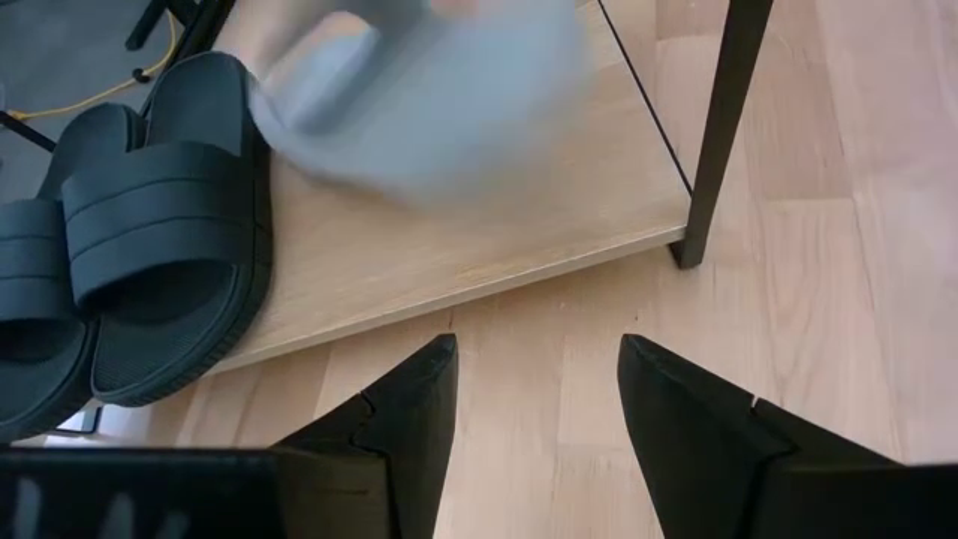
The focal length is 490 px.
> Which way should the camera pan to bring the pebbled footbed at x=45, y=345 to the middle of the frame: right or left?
left
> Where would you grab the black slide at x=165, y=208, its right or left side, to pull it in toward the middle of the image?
right
